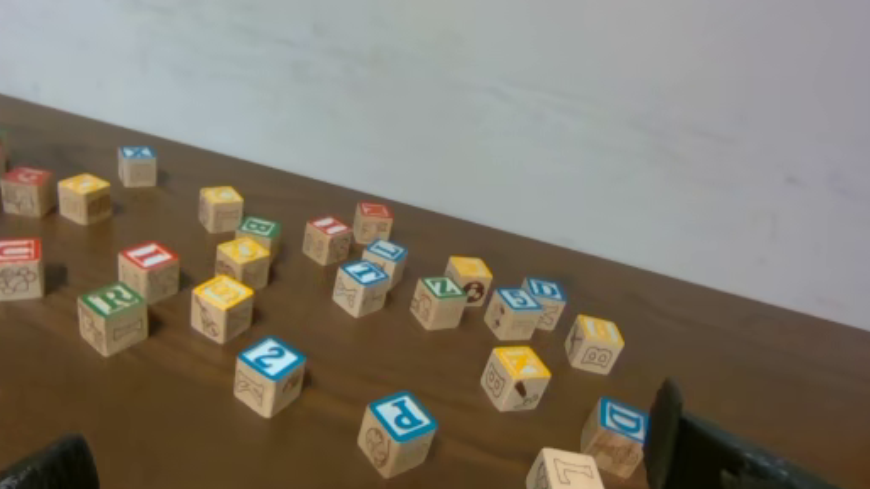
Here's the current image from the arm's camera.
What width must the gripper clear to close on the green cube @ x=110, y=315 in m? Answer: That'd be about 0.046 m.
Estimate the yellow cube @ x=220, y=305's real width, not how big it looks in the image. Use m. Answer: About 0.042 m, judging by the image.
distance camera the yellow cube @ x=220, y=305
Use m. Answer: The depth is 0.353 m.
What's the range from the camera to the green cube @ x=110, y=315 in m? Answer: Estimated at 0.324 m.
